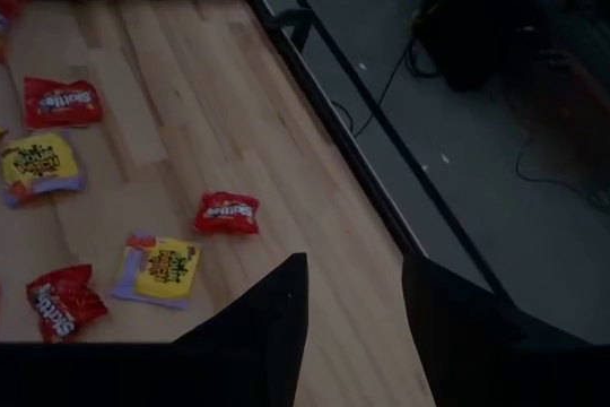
1. Ranked by vertical place in the image, with rank 1 nearest the top edge, which of the yellow packet at <42, 171> or the red candy packet at <64, 301> has the lower-numbered rank?
the yellow packet
2. Holding the red candy packet at <64, 301> still, which way must the gripper be shifted, right or left as the camera sees it, to end up at the red candy packet at <64, 301>?
left
